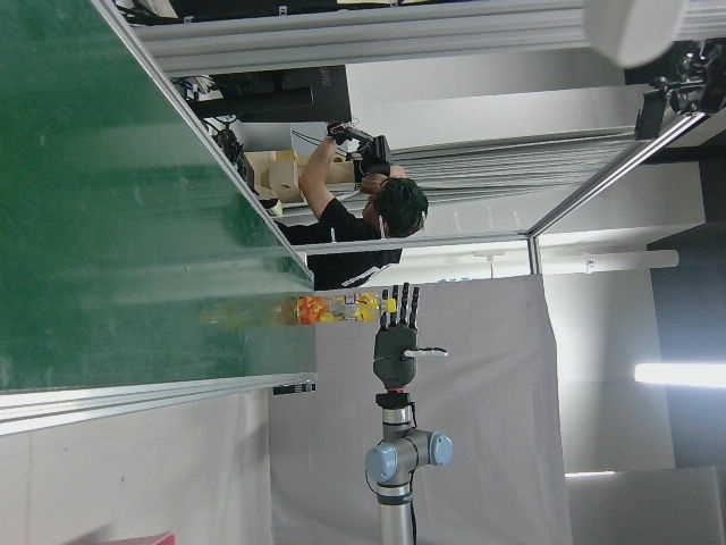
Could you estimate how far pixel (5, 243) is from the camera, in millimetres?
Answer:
around 253 mm
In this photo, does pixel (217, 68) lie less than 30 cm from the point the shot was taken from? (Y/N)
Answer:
N
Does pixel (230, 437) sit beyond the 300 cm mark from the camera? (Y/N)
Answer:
N
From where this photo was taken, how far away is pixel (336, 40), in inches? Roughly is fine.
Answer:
around 24 in
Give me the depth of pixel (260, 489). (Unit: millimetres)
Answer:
around 1526 mm
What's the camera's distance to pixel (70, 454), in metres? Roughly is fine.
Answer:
around 0.63 m
